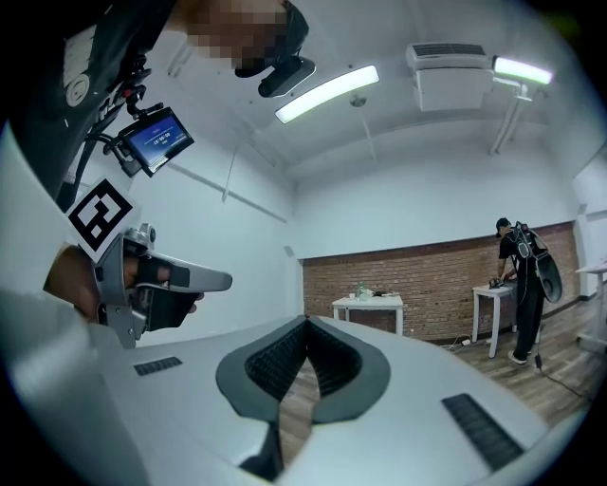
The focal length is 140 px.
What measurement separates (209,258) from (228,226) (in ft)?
1.61

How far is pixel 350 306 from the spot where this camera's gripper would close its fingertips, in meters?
1.71

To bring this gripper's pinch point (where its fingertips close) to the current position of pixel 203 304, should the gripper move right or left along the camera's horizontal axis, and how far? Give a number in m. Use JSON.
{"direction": "left", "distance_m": 1.142}

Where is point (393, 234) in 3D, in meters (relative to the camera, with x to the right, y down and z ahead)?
(1.256, -0.139, 1.913)

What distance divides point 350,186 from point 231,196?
1.99 m

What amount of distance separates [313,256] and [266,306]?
44.93 inches

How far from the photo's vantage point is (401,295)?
1.78 meters

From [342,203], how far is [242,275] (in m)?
2.01

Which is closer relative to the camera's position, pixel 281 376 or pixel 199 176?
pixel 281 376

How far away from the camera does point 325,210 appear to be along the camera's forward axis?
2617 millimetres

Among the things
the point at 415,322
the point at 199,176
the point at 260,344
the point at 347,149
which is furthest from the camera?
the point at 347,149

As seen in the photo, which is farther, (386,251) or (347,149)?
(347,149)

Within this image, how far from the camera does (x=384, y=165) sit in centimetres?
217.3

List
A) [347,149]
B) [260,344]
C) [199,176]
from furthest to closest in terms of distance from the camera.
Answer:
1. [347,149]
2. [199,176]
3. [260,344]

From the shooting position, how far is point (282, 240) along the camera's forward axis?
2608 mm

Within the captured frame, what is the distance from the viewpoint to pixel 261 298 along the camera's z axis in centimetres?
201.8

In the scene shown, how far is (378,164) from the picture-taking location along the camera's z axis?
88.08 inches

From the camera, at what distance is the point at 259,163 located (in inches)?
89.38

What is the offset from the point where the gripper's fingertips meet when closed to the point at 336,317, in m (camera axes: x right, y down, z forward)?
(0.369, 0.867, 1.561)

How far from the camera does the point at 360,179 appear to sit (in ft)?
7.77

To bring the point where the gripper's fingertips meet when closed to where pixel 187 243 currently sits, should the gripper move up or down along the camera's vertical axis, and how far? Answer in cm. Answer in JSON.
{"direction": "up", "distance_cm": 6.3}

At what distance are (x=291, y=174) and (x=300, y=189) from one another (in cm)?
38.4

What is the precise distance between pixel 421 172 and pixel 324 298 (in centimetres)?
269.0

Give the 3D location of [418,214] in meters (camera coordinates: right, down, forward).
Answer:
(1.625, -0.430, 1.761)

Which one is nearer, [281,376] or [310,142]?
[281,376]

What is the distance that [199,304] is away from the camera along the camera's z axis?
127.4cm

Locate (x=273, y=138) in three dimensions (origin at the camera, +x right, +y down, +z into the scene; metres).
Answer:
(-0.584, -1.838, 2.105)
